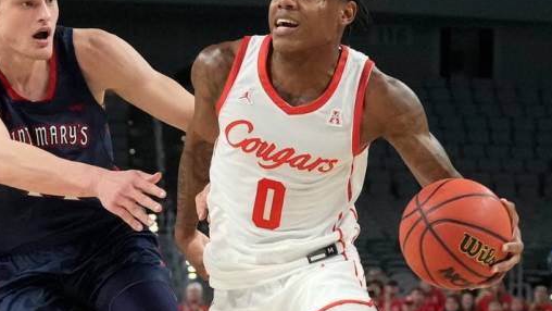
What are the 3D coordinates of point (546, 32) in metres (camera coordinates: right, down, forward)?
(5.28, -2.41, 26.43)

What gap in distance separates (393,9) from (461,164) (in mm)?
3863

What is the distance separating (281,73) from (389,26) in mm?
21384

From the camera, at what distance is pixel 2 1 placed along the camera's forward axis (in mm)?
5033

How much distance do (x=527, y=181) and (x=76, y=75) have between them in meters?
16.8

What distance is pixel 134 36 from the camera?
85.7 ft

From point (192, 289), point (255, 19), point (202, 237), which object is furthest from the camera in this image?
point (255, 19)

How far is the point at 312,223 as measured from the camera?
507cm

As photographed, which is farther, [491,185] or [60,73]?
[491,185]

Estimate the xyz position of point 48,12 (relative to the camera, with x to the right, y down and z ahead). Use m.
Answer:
(-0.84, -0.53, 5.02)

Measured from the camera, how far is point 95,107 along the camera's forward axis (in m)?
5.25

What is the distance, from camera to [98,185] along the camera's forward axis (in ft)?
13.7

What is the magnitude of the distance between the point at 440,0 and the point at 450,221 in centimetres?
1960

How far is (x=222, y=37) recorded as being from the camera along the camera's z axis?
25914 mm

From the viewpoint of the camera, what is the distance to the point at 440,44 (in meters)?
26.5

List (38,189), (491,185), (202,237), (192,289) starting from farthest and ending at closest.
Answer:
(491,185) > (192,289) > (202,237) > (38,189)

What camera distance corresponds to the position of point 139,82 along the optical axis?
532 centimetres

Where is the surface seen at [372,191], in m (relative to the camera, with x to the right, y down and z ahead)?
(1.52, 0.58, 21.36)

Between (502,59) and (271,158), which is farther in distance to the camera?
(502,59)

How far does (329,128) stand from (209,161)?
2.14 ft

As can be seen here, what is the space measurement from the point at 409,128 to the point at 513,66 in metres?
21.8

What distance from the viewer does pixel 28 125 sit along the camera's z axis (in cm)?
509
